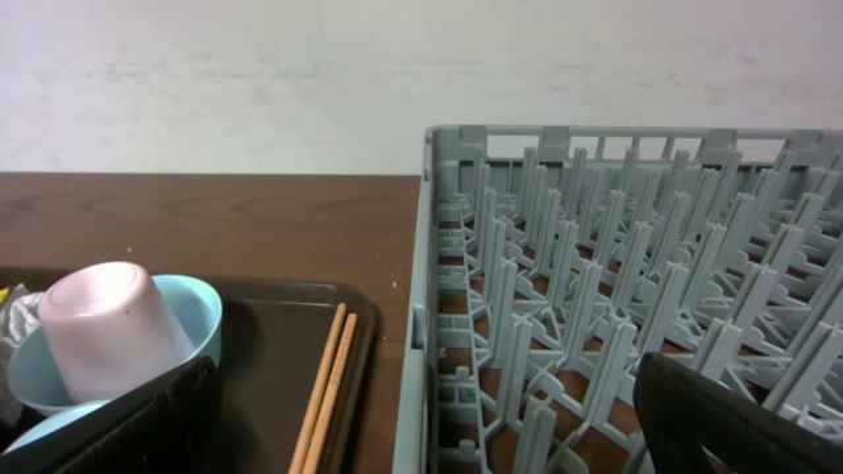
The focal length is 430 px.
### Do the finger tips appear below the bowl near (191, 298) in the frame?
yes

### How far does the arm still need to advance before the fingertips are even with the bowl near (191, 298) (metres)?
0.191 meters

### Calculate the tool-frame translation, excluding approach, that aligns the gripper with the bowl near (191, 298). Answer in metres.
left by 0.167 meters, then down by 0.100 meters

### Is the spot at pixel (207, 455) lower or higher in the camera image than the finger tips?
lower

